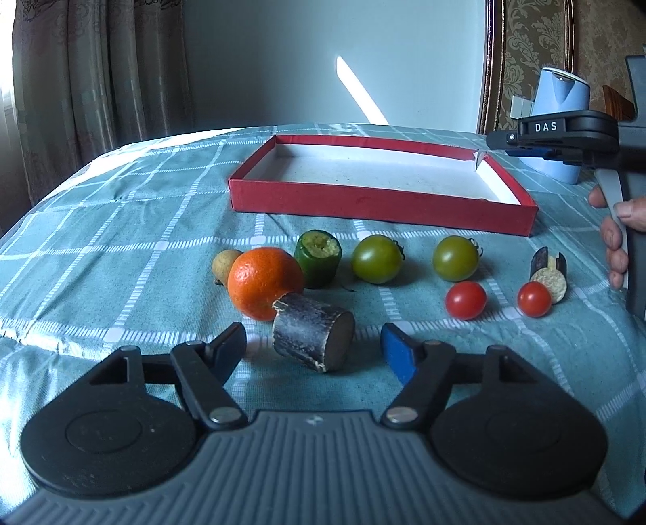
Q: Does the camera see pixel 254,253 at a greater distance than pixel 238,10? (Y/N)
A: N
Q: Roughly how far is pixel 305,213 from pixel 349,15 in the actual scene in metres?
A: ~1.057 metres
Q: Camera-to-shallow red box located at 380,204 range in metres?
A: ~0.265 metres
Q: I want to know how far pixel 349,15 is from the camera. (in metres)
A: ~0.869 metres
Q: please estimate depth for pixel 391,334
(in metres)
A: ~0.129 metres
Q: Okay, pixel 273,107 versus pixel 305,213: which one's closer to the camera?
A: pixel 305,213
